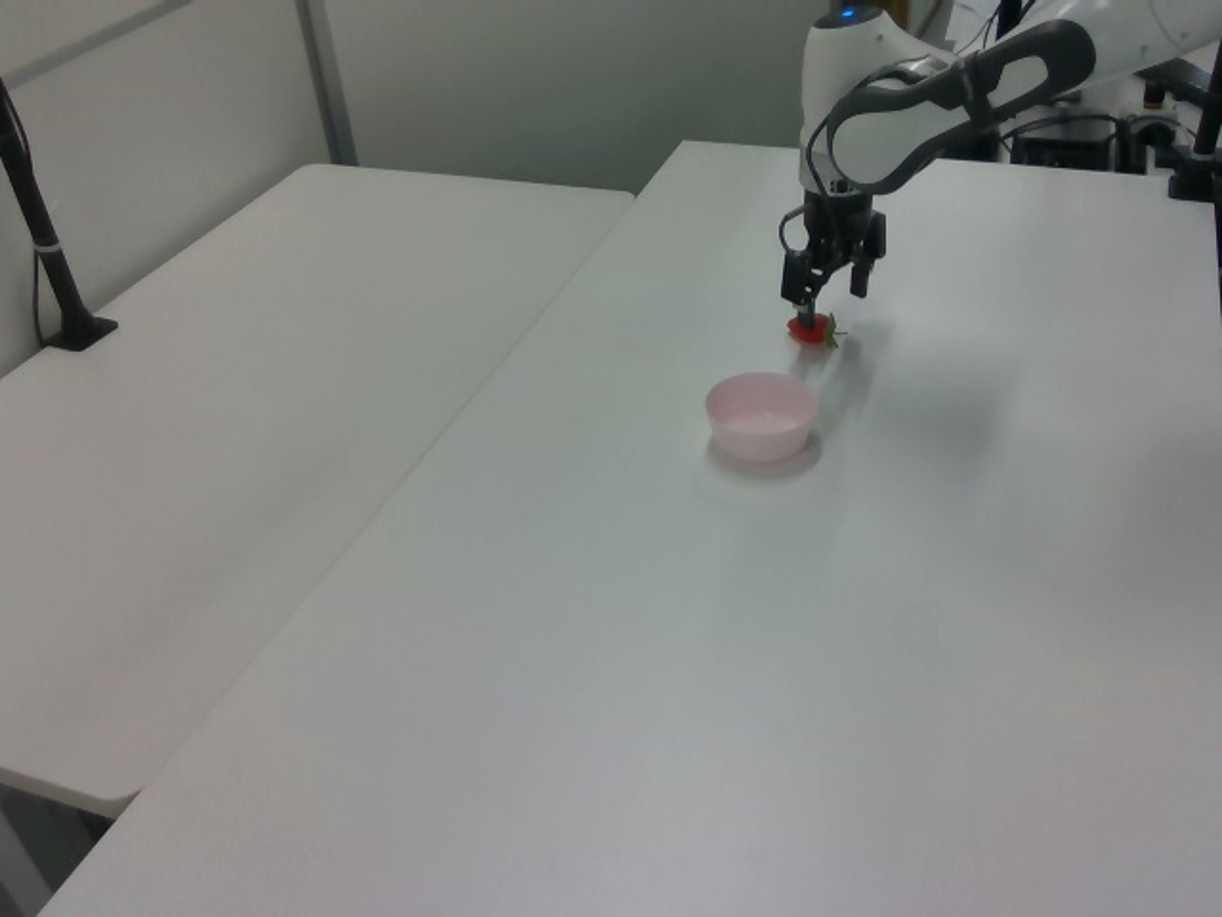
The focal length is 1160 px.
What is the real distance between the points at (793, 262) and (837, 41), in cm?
24.5
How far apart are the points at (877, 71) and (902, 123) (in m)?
0.126
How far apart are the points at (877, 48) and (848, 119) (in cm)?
11.0
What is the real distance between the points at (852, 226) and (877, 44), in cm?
20.1
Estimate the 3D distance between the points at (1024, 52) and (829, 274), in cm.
37.4
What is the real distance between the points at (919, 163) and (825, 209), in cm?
19.1
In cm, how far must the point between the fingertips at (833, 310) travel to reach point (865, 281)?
5.1
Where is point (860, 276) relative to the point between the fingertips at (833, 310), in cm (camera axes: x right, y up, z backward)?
3.2, 4.1, -0.1
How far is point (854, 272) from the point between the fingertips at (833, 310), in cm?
5.3
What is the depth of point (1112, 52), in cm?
96.5
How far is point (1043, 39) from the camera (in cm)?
96.9
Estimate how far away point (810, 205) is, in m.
1.278
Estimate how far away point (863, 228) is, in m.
1.283
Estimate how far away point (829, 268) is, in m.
1.311
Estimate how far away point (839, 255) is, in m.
1.307
